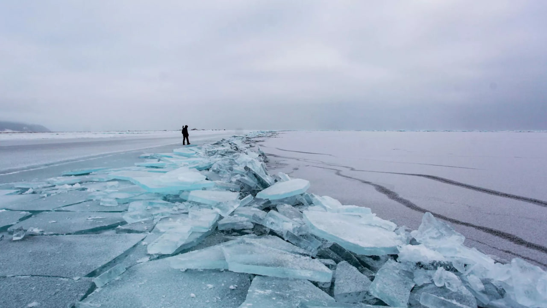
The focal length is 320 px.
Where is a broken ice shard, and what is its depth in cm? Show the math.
Location: (273, 262)
Edge pixels: (224, 253), (331, 273)
Size in the image = √((331 - 224)² + (273 - 253)²) = 109 px
Actual size ≈ 88.0 cm
Depth = focal length · actual size / size in the image = 320 · 88.0 / 109 = 258.3 cm
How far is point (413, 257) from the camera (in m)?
2.66
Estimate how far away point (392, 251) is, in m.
2.81
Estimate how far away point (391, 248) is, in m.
2.82
